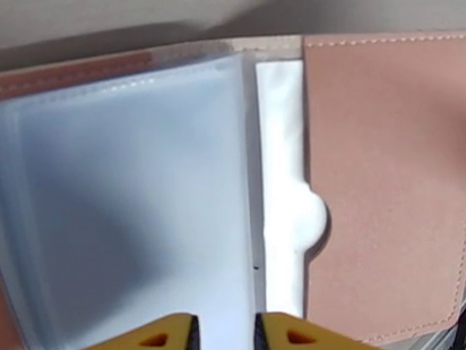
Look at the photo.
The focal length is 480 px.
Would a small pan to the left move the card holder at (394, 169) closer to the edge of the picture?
Yes.
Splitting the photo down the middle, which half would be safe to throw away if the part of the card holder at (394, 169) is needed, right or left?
Left.
